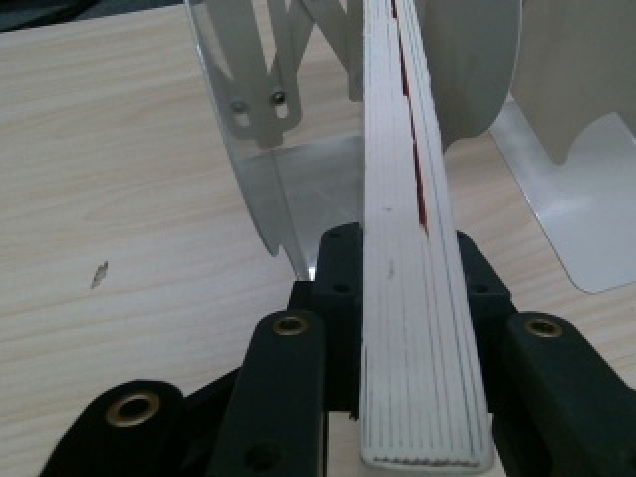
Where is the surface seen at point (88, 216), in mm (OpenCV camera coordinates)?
(-129, -12, 257)

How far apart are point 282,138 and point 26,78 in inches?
7.54

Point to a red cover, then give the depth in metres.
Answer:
[419,182], 0.094 metres

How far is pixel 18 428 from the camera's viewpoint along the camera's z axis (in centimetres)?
20.6

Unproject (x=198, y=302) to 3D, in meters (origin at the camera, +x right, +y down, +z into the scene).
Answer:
(-0.060, 0.033, 0.227)

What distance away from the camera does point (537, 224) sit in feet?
0.759

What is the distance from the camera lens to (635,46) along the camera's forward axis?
158mm

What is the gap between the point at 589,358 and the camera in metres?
0.063

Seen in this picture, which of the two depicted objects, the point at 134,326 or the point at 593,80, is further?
the point at 134,326

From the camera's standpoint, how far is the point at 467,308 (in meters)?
0.076

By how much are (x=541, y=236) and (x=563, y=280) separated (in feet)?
0.088

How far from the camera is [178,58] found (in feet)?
1.036

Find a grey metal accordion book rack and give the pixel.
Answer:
(256, 150)

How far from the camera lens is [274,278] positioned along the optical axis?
9.03 inches

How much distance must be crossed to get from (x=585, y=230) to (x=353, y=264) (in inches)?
7.64

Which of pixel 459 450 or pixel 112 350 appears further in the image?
pixel 112 350

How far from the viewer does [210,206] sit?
9.99 inches

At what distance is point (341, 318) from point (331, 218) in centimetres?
16.2

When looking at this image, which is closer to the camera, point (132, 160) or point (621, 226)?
point (621, 226)
